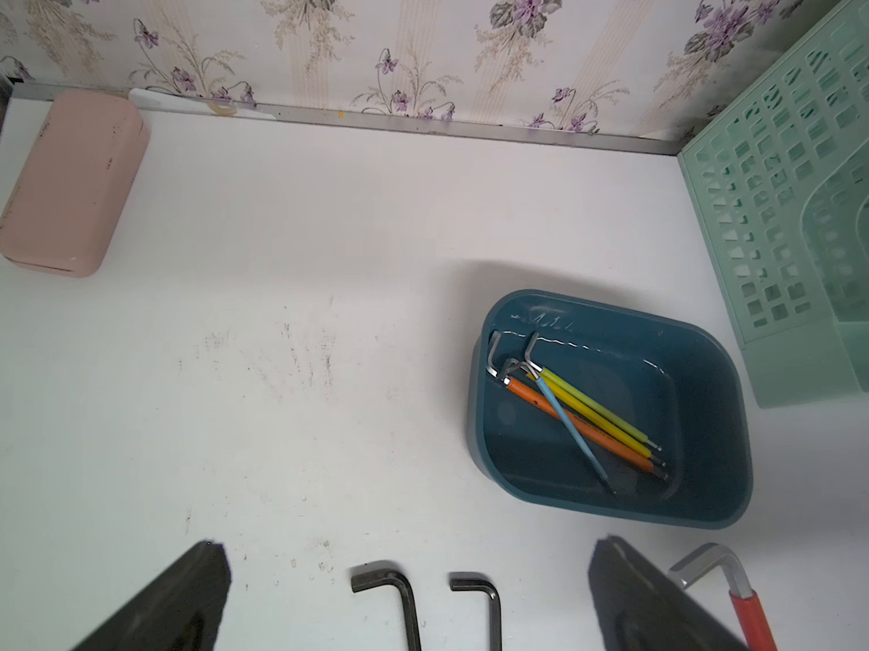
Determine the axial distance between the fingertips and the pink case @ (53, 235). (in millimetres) 259 millimetres forward.
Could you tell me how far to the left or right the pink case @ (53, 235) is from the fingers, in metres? It comes to 0.296 metres to the left.
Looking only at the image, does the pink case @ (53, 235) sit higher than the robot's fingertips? Yes.
